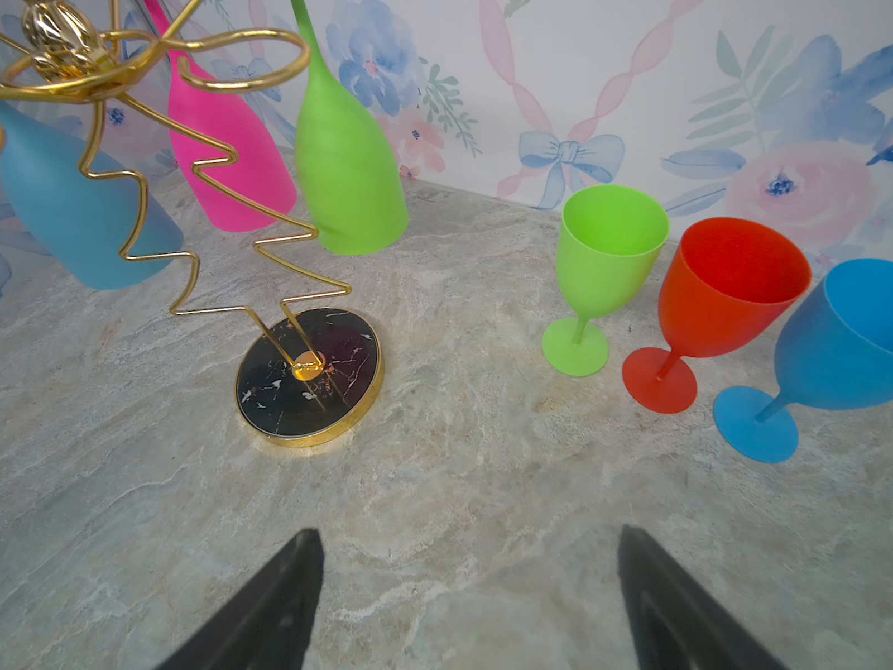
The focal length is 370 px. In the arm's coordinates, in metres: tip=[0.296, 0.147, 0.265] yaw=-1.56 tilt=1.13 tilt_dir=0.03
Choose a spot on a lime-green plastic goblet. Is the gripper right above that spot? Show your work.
Lime-green plastic goblet: pixel (615, 224)
Spot straight below the gripper: (475, 615)
Gap right in the image ≈ 0.131 m
Gap up in the image ≈ 0.257 m
Image right, in the arm's axes = (cos(yaw), sin(yaw)) = (cos(-1.56), sin(-1.56)) = (0.011, -1.000)
Image up, in the arm's axes = (-sin(yaw), cos(yaw)) = (1.000, 0.011)
Move = gap right × image right + gap up × image up = 0.131 × (0.011, -1.000) + 0.257 × (1.000, 0.011) = (0.258, -0.128) m
Target = tip + move = (0.296, 0.147) + (0.258, -0.128) = (0.554, 0.019) m
Length of the move = √(0.258² + (-0.128)²) = 0.288 m
Lined up (within 0.02 m)? 0.288 ≥ 0.02, so no
